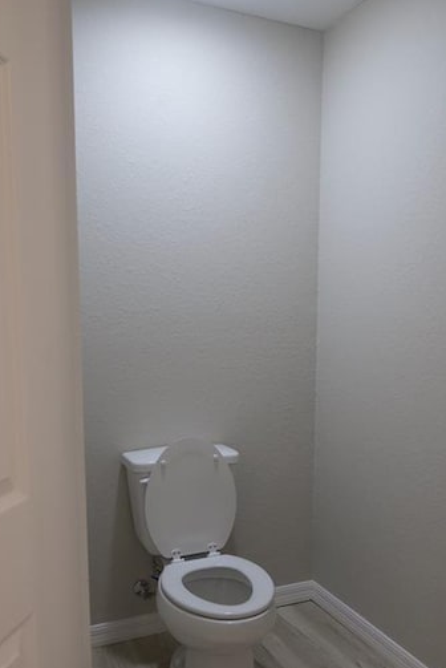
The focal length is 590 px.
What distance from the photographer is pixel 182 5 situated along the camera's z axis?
2.32 meters

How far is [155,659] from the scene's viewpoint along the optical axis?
7.06 feet

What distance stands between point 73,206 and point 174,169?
1334 mm

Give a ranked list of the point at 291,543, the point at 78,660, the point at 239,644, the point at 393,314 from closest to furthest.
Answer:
the point at 78,660
the point at 239,644
the point at 393,314
the point at 291,543

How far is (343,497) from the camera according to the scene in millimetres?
2404

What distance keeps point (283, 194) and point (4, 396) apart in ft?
6.16

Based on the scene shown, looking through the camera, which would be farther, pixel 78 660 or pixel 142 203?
pixel 142 203

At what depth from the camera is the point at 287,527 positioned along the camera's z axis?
8.41 ft

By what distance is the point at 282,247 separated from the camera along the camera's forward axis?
98.8 inches

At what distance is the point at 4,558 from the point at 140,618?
5.70 feet

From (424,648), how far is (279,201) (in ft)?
5.90

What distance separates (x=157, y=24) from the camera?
90.2 inches

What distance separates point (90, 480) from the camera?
2240 millimetres

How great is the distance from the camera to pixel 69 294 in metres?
1.06

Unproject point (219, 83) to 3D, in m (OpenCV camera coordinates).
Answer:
(-0.01, -0.96, 2.39)

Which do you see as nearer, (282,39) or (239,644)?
(239,644)

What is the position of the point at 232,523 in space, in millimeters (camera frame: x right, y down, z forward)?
(42, 776, 2318)

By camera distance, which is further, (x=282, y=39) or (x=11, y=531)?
(x=282, y=39)

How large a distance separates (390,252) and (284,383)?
0.73 m

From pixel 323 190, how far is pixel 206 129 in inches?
21.7

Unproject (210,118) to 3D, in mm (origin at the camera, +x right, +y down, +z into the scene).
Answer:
(-45, -823, 2379)

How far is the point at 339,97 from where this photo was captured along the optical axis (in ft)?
8.01

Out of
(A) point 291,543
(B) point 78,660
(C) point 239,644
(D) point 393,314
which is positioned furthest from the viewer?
(A) point 291,543
